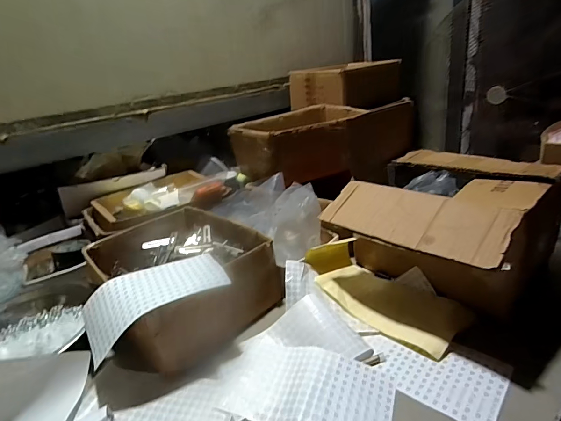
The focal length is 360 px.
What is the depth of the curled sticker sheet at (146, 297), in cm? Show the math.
Edge pixels: (87, 339), (215, 258)
Actual size ≈ 23.5 cm
Size in pixels = sqrt((215 - 87)^2 + (339 - 258)^2) = 151 px
Distance = focal length * actual size / size in pixels = 360 * 23.5 / 151 = 56.0 cm
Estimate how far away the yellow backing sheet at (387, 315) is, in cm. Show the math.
Edge pixels: (316, 276), (451, 340)
Actual size ≈ 25.5 cm
Size in pixels = sqrt((451 - 316)^2 + (340 - 276)^2) = 149 px
Distance = focal length * actual size / size in pixels = 360 * 25.5 / 149 = 61.6 cm
